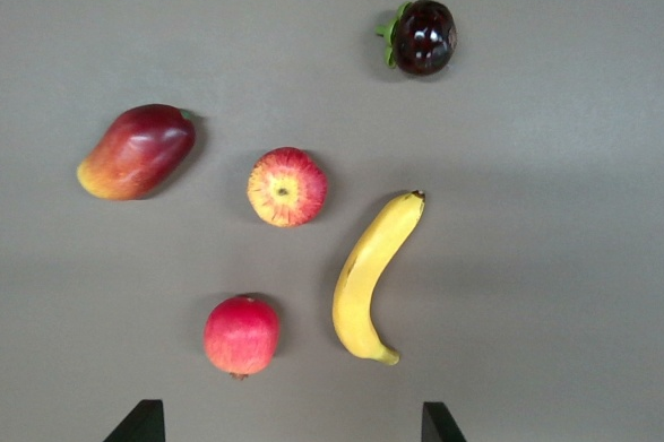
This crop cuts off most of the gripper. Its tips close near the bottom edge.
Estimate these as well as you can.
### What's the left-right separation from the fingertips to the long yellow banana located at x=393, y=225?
Right by 3.2 in

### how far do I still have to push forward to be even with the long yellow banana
10.6 in

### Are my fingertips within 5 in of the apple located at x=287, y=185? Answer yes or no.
No

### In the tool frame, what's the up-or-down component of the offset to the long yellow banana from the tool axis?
Up by 2.8 in

